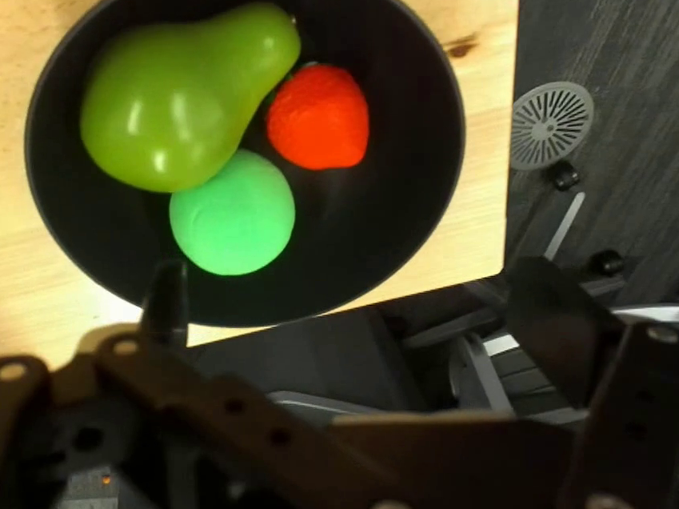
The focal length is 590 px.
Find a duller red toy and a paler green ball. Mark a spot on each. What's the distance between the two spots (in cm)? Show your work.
Duller red toy: pixel (319, 122), depth ~ 24.4 cm
Paler green ball: pixel (233, 218), depth ~ 25.6 cm
Difference across the image ~ 5.3 cm
Depth difference = 25.6 - 24.4 = 1.2 cm
Total distance = sqrt(difference across the image**2 + depth difference**2) = sqrt(5.3**2 + 1.2**2) = 5.4 cm
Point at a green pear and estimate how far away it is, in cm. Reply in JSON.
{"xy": [167, 102], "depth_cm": 21.4}
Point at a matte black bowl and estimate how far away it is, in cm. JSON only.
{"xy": [392, 222], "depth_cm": 28.1}
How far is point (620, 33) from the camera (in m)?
1.177
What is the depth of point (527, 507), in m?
0.077
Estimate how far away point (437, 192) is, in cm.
25.5
